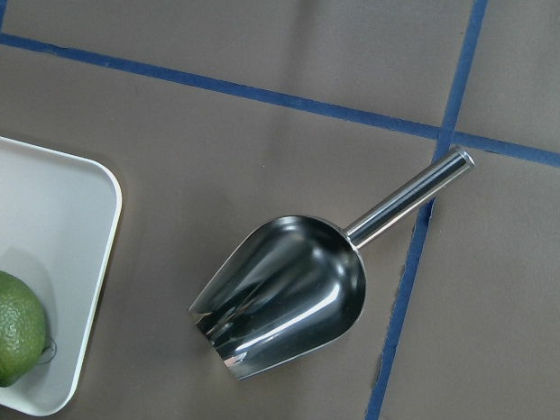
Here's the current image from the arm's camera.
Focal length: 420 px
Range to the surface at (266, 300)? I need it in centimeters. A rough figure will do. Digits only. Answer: 31
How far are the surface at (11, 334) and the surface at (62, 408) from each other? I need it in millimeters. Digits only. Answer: 90
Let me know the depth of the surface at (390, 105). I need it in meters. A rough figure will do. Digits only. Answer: 0.33
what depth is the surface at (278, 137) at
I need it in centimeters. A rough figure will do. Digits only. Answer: 34
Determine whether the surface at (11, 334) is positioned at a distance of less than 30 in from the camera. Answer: Yes.
